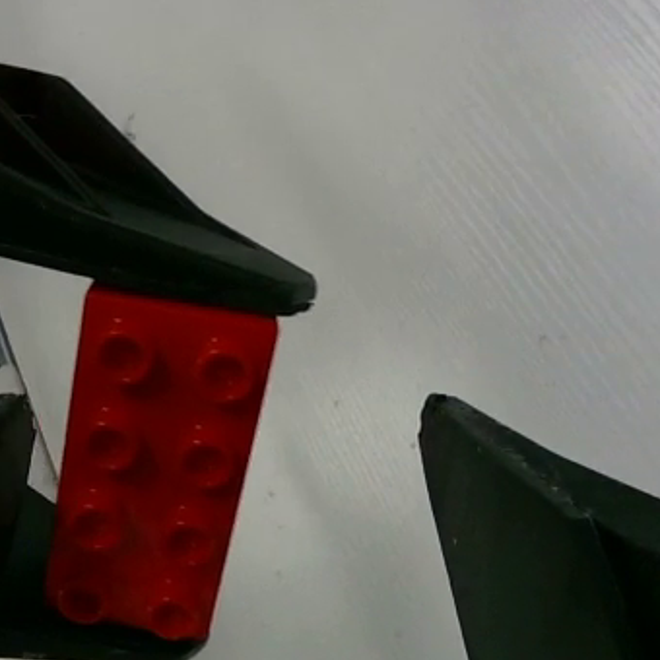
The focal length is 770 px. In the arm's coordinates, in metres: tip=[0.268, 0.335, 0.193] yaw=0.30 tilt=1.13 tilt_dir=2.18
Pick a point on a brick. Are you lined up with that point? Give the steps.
Brick: pixel (162, 462)
Spot straight below the gripper: (222, 410)
Offset right in the picture ≈ 0.001 m
Offset up in the picture ≈ -0.009 m
Picture right, in the arm's axes = (cos(yaw), sin(yaw)) = (cos(0.30), sin(0.30)) = (0.955, 0.296)
Picture up, in the arm's axes = (-sin(yaw), cos(yaw)) = (-0.296, 0.955)
Move = offset right × picture right + offset up × picture up = 0.001 × (0.955, 0.296) + (-0.009) × (-0.296, 0.955) = (0.004, -0.008) m
New position = tip + move = (0.268, 0.335) + (0.004, -0.008) = (0.272, 0.327) m
Distance to move = √(0.004² + (-0.008)²) = 0.009 m
Lined up (within 0.02 m)? 0.009 < 0.02, so yes
